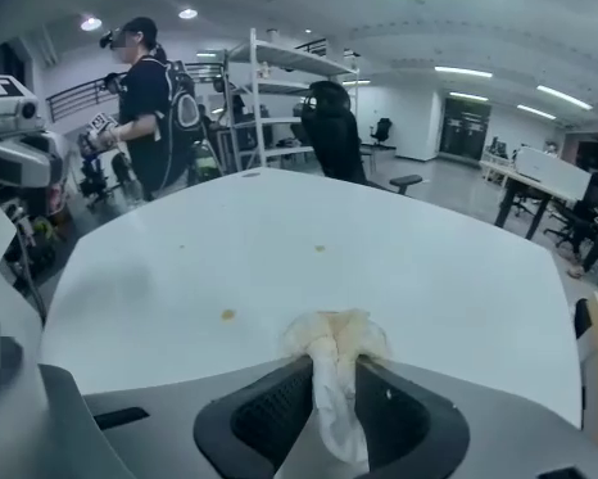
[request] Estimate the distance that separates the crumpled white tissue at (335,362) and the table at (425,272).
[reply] 13.0 centimetres
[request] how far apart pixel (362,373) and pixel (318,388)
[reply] 2.5 centimetres
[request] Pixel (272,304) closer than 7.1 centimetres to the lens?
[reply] no
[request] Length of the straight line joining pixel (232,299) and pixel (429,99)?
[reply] 691.7 centimetres
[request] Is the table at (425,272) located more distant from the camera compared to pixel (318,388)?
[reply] yes
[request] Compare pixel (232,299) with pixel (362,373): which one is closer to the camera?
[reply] pixel (362,373)
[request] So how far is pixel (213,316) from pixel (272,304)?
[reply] 5.0 centimetres
